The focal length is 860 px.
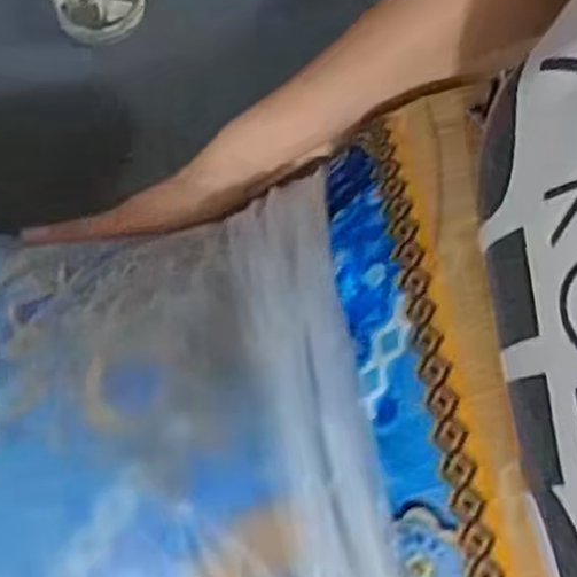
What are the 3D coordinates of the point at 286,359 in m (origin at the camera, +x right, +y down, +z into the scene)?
(-0.002, 0.032, 0.399)

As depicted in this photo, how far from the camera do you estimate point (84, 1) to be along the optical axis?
676mm

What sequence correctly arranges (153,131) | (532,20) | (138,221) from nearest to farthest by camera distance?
(532,20), (138,221), (153,131)

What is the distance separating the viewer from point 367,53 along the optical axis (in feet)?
1.523

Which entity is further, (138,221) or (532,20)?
(138,221)

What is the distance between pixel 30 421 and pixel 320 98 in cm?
23.2

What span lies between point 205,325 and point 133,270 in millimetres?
52

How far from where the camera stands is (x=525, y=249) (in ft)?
0.974

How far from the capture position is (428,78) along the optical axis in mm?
465

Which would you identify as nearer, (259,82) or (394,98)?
(394,98)

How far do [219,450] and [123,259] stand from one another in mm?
116

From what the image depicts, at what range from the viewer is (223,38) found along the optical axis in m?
0.688

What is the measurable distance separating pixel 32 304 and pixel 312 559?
0.593ft

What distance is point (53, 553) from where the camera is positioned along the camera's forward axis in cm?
38.1

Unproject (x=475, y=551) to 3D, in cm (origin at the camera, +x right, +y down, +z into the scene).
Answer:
(7.3, 10.3, 35.2)

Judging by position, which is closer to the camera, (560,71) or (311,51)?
(560,71)

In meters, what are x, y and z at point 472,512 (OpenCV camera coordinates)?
(0.073, 0.088, 0.354)

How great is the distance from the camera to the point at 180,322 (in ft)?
1.352

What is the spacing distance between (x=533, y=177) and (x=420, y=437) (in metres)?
0.128

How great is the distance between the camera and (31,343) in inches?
16.16

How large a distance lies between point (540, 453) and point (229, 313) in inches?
6.68

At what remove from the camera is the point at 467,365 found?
1.208ft

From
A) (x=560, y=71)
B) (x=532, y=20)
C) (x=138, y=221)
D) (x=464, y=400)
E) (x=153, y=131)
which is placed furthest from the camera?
(x=153, y=131)
